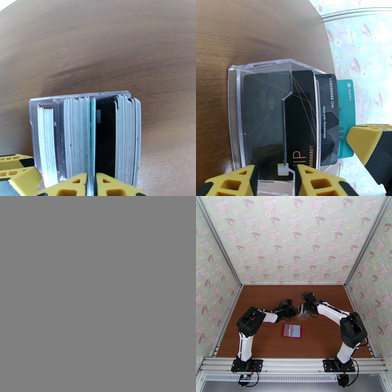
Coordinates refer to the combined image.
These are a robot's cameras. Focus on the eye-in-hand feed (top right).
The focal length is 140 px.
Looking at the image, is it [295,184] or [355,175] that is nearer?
[295,184]

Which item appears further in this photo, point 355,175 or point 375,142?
point 355,175

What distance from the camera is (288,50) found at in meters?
0.186

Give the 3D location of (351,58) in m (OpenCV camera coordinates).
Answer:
(0.262, -0.173, 0.546)

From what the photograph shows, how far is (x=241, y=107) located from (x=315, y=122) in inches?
2.13

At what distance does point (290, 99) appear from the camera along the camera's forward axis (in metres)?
0.091

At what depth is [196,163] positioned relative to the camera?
0.204ft

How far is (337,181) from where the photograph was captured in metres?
0.062

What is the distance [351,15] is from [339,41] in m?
0.159

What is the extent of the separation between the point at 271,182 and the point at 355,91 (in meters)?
0.561

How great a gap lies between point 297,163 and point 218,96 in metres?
0.074

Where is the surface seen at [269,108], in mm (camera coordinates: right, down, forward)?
(-16, 7, 91)

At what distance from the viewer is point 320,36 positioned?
0.383 metres

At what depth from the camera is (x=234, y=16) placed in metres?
0.101

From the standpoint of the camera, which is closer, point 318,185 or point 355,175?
point 318,185

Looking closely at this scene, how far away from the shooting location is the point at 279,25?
0.171 m

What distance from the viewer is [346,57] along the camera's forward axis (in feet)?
1.828
